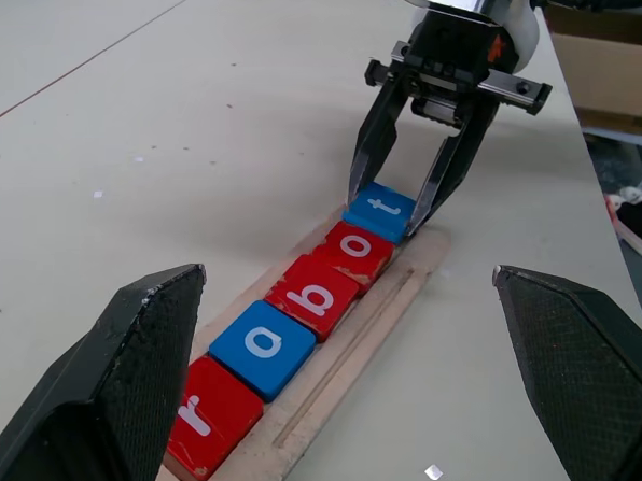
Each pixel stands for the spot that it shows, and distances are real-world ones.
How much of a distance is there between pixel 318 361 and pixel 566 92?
1.111 ft

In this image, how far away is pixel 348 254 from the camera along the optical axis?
198 mm

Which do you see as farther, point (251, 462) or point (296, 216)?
point (296, 216)

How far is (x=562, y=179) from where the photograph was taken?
0.272 m

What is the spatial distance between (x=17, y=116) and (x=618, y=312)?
303mm

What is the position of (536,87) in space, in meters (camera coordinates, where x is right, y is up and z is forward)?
(0.096, 0.068, 0.190)

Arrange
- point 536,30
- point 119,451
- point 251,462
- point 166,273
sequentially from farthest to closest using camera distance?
point 536,30 → point 251,462 → point 166,273 → point 119,451

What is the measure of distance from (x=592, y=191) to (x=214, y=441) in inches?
10.38

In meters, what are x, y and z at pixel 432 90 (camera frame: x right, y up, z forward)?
(0.058, 0.078, 0.223)

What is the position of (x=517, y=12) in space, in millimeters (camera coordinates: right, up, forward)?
(86, 101, 188)

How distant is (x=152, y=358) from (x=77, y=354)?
0.012 meters

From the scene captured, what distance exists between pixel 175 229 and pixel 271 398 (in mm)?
99

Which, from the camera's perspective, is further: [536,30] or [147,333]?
[536,30]

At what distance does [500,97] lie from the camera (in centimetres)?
19.6

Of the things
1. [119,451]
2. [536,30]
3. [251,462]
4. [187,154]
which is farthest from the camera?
[187,154]

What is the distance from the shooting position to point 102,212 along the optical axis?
0.669 ft

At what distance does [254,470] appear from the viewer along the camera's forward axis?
5.00 inches

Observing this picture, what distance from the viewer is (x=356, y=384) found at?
0.158 metres

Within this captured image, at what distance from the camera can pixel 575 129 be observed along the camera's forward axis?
0.320 metres

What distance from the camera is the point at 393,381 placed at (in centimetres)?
16.1

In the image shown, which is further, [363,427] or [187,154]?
[187,154]

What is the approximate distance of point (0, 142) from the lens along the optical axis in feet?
0.750

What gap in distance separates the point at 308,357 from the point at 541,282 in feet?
0.324
